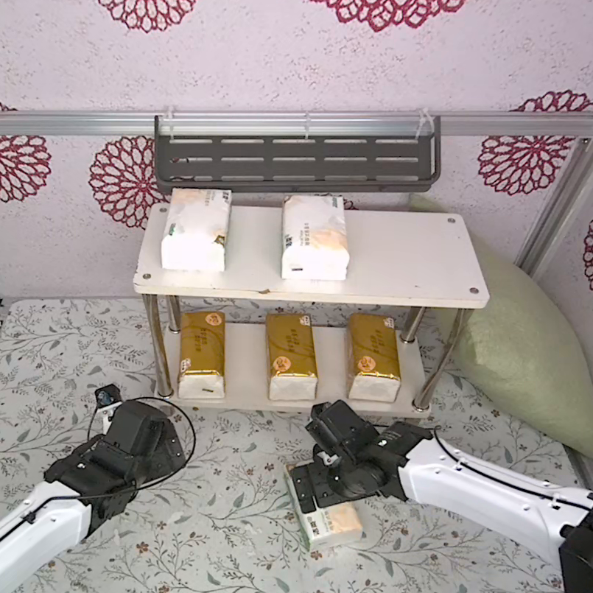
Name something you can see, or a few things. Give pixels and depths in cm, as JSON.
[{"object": "white two-tier shelf", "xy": [379, 338], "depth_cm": 98.6}]
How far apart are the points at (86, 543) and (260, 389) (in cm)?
39.3
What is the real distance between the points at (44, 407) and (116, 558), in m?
0.337
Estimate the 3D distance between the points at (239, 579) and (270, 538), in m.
0.083
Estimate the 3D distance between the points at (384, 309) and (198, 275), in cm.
59.0
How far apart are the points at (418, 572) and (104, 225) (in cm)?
86.7
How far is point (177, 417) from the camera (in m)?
1.046
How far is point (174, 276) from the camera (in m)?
0.795
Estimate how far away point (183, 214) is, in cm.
79.2
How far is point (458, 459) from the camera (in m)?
0.571
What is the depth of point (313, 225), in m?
0.769
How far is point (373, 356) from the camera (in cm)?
95.5
